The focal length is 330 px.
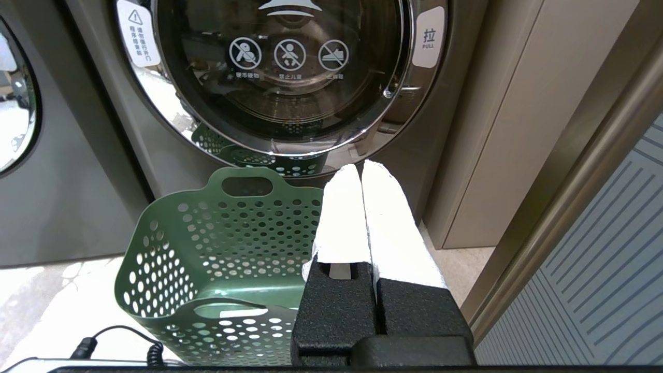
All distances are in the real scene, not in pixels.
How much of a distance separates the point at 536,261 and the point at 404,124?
35.3 cm

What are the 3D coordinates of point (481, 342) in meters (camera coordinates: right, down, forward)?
(0.249, 0.262, 0.563)

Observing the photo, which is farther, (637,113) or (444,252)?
(444,252)

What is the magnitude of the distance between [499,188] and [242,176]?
0.600 m

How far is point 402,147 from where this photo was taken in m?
0.717

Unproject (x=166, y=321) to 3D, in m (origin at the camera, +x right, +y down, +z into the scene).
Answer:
(-0.246, 0.197, 0.488)

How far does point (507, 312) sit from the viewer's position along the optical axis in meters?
0.491

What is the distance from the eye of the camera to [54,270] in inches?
34.30

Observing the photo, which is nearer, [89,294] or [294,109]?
[294,109]

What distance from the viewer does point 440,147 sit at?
76.0 cm

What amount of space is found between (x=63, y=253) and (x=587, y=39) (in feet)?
4.062

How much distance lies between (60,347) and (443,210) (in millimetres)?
950

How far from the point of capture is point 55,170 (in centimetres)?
69.4

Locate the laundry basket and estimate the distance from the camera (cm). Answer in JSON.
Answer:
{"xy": [217, 249], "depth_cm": 78.1}

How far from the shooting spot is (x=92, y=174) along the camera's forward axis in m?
0.717

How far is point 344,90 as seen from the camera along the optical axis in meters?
0.623

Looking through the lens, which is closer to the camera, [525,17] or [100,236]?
[525,17]

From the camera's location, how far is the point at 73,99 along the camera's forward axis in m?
0.614
